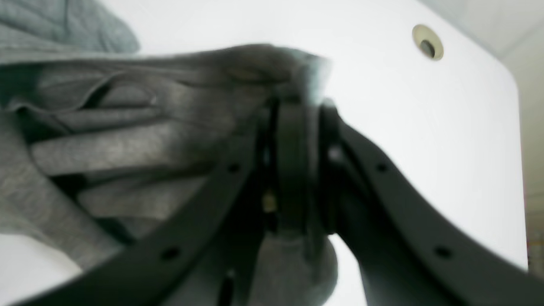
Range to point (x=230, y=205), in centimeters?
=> 7.3
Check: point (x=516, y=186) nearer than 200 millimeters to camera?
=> no
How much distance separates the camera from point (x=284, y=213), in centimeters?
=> 9.8
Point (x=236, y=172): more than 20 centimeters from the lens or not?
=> no
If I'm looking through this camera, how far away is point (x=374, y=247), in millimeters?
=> 75
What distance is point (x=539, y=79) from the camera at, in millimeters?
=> 635
